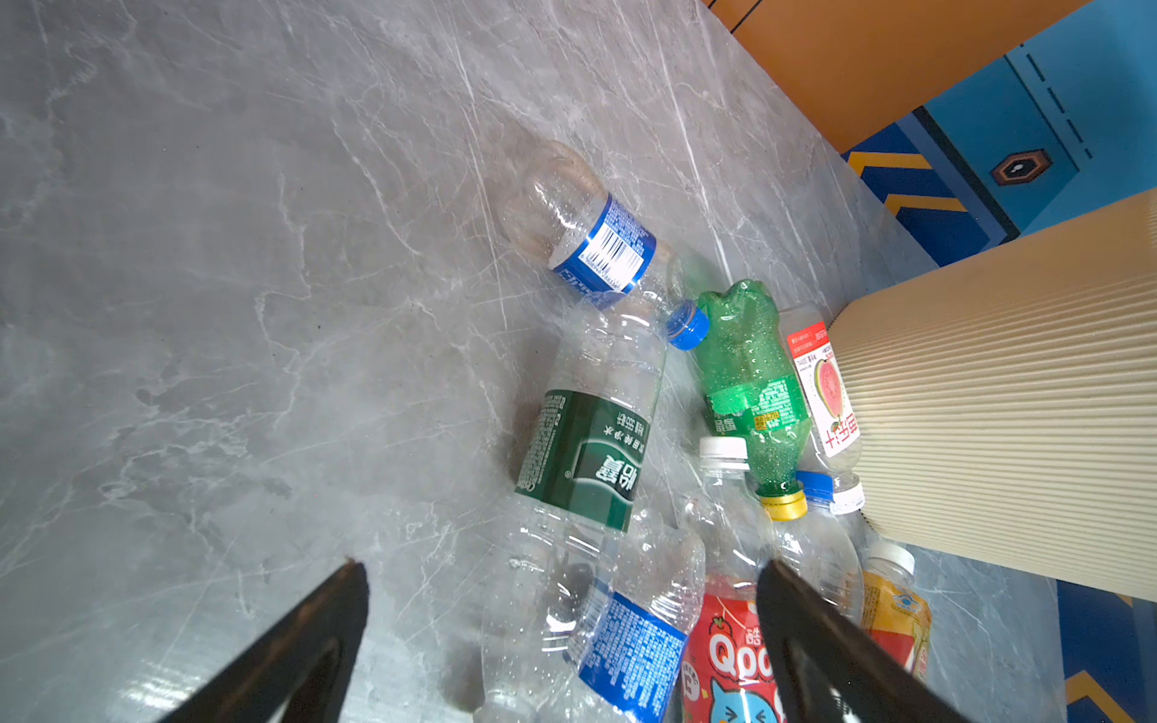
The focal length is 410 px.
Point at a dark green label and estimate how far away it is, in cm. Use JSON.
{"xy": [588, 445], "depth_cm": 20.2}
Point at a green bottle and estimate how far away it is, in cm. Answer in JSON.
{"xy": [757, 408], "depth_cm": 27.6}
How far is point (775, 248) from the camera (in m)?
0.404
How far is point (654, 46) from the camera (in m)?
0.376
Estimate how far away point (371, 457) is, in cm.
21.2
